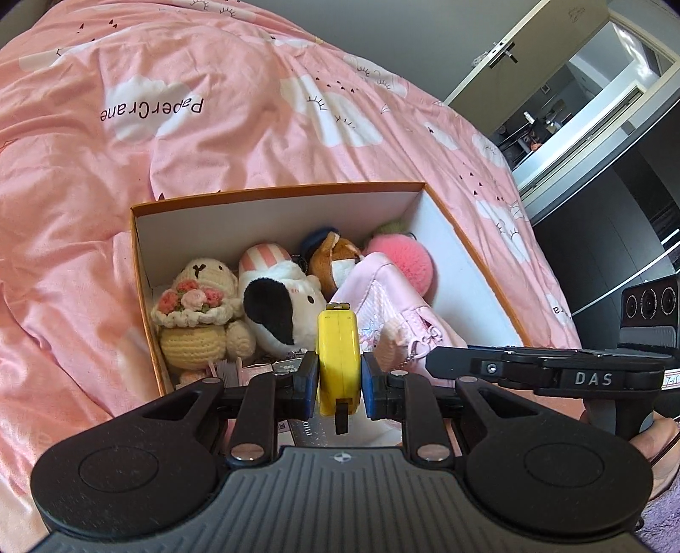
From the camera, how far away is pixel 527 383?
0.452ft

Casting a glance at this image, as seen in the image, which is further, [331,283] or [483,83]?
[483,83]

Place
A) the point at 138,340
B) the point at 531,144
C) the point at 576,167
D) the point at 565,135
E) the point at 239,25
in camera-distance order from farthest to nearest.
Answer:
the point at 531,144 → the point at 565,135 → the point at 576,167 → the point at 239,25 → the point at 138,340

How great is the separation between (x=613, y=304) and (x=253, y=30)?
2.157 meters

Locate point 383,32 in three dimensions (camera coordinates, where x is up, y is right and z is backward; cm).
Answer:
(151.6, 25.3, -146.5)

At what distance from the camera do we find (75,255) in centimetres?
21.6

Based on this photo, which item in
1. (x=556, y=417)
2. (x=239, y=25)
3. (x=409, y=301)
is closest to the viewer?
(x=556, y=417)

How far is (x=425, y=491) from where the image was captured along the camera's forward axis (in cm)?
4.8

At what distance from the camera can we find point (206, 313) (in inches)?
8.03

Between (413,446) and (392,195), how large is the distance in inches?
11.92

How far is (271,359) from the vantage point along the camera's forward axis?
0.827ft

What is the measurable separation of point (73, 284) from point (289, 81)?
51.3 cm

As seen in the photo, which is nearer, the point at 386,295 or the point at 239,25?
the point at 386,295

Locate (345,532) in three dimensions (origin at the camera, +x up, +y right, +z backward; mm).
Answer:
(-40, 1, -40)

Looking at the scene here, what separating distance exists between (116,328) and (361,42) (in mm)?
2024

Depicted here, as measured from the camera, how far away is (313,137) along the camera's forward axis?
487mm

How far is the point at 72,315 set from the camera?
0.628 feet

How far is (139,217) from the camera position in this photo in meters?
0.195

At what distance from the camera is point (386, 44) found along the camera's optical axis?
1526mm

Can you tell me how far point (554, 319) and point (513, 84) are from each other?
1.974m

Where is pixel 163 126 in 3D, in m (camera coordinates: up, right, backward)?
(0.219, -0.248, -0.353)

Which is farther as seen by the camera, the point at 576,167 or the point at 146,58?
the point at 576,167

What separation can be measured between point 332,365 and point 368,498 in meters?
0.097
